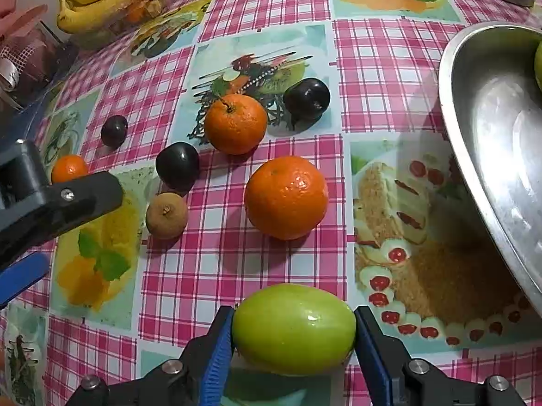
<question>For the green fruit at (294, 328), is its width over 2.5 inches?</question>
<answer>no</answer>
<question>Tell me the distance from the camera to the green fruit at (294, 328). [inches]</question>
<answer>3.9</answer>
